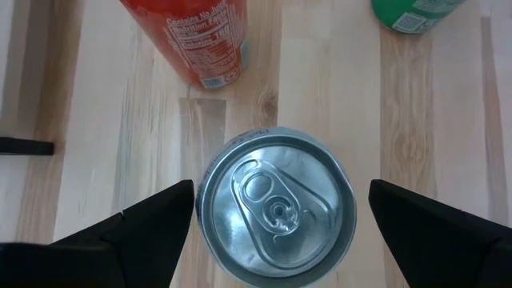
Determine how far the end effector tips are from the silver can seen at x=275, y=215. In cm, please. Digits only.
1.3

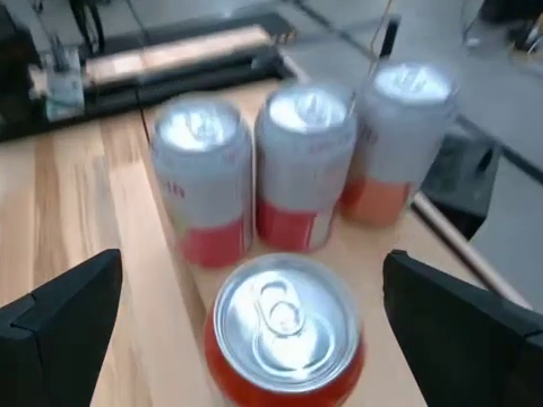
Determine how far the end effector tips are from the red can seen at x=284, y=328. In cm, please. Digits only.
7.0

